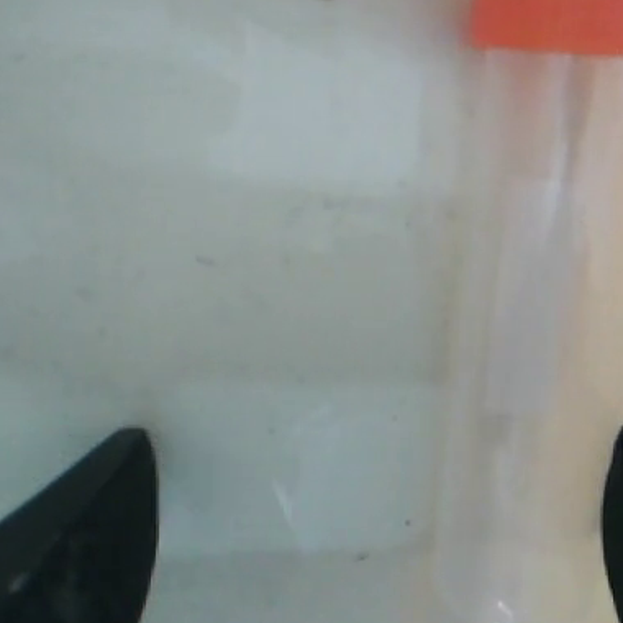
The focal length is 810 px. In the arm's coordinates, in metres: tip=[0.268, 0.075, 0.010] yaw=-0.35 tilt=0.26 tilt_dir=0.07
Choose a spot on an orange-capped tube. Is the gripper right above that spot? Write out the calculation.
Orange-capped tube: at (569, 322)
Going straight down, the gripper lands at: (358, 441)
Error right in the image ≈ 0.034 m
Error up in the image ≈ 0.020 m
Image right, in the arm's axes = (cos(yaw), sin(yaw)) = (cos(-0.35), sin(-0.35)) = (0.939, -0.343)
Image up, in the arm's axes = (-sin(yaw), cos(yaw)) = (0.343, 0.939)
Move = error right · image right + error up · image up = 0.034 · (0.939, -0.343) + 0.020 · (0.343, 0.939) = (0.039, 0.007) m
New position = tip + move = (0.268, 0.075) + (0.039, 0.007) = (0.307, 0.082) m
Length of the move = √(0.039² + 0.007²) = 0.040 m
Lined up (within 0.02 m)? 0.040 ≥ 0.02, so no
